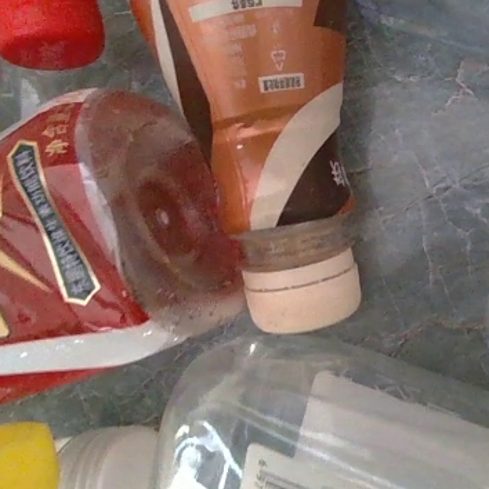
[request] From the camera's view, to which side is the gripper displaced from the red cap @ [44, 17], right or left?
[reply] Right.
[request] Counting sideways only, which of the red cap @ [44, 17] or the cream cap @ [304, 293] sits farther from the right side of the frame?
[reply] The red cap.
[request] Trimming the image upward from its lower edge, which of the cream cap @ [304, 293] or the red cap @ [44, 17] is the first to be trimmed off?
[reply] The cream cap.
